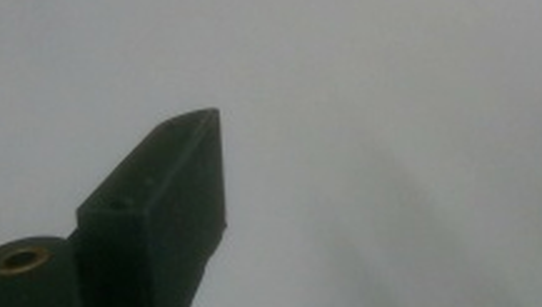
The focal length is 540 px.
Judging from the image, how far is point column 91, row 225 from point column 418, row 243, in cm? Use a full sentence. The 3D distance between point column 91, row 225 and point column 418, row 243 comes to 13.0 centimetres.
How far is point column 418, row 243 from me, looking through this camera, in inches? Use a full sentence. From where the picture was taken, point column 418, row 243 is about 7.1 inches away.
